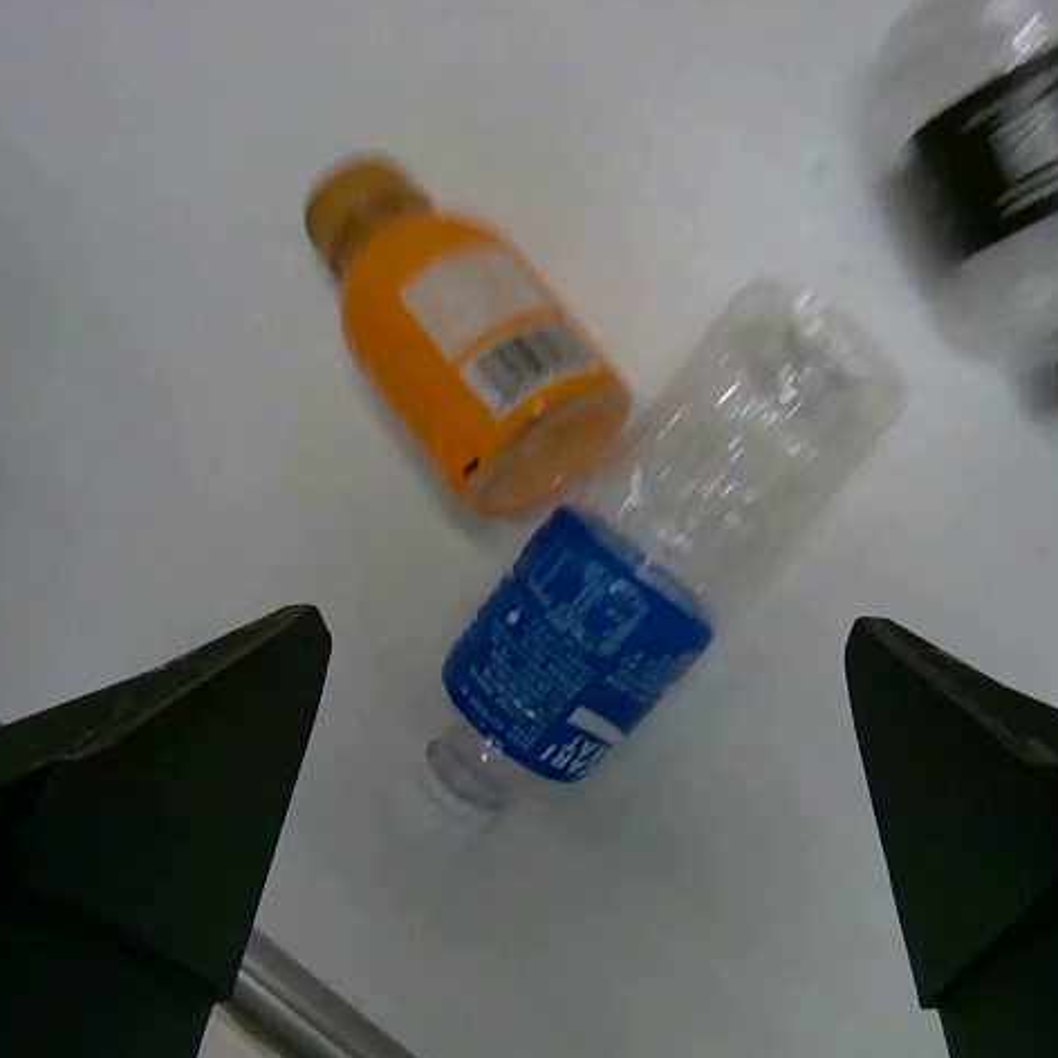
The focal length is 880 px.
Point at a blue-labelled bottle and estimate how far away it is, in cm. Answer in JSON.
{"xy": [604, 613], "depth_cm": 26.0}
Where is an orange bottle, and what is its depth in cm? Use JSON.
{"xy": [469, 344], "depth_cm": 25.1}
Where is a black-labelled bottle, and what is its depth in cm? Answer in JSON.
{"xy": [1016, 126], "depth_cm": 24.7}
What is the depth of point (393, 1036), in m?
0.338
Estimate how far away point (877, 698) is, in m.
0.136
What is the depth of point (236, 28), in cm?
32.1
